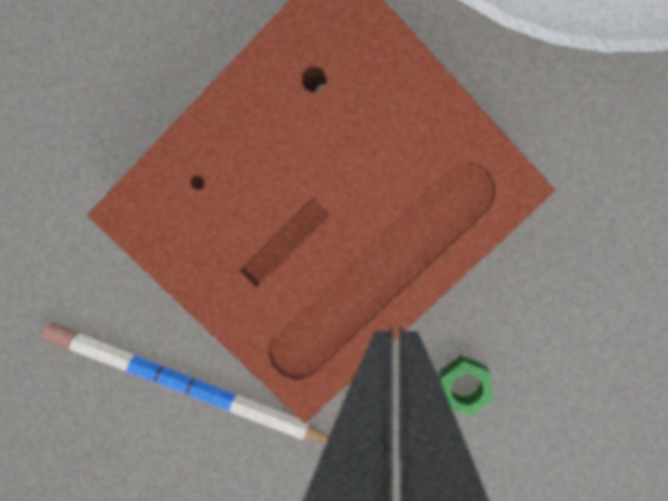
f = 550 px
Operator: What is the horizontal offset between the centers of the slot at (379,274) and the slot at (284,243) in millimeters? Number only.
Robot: 33
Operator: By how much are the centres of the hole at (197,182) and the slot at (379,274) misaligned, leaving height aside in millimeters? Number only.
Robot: 66
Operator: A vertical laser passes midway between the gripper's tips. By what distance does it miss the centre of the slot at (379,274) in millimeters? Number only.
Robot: 5
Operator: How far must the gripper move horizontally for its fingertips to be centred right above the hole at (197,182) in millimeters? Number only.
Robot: 70
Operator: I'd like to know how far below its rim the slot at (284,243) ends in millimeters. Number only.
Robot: 8
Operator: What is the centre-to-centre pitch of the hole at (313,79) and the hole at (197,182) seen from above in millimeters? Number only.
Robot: 50
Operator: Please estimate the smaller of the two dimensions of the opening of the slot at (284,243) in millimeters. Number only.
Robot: 8
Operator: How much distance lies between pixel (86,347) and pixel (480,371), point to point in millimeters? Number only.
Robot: 152
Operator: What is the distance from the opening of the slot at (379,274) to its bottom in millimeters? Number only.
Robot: 5
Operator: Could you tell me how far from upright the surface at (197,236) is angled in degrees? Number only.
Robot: 90
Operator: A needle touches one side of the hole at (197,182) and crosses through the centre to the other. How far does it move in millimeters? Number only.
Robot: 5
